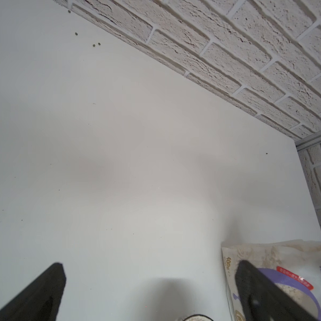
Lateral offset direction of the pouch located at (289, 258) relative to the TCP: left or right? Tell me briefly. -> For the pouch located at (289, 258), it's right.
Can you tell how far the pouch located at (289, 258) is from the camera? Tell me briefly. -> Somewhere near 26.7 cm.
